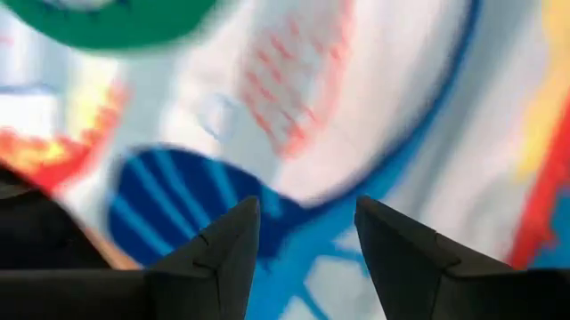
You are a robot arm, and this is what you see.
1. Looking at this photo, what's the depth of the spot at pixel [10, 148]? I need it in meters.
It's about 0.241 meters away.
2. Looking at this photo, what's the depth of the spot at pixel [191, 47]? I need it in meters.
It's about 0.173 meters away.
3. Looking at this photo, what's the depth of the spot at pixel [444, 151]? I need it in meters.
It's about 0.136 meters away.
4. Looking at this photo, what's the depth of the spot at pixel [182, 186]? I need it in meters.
It's about 0.202 meters away.
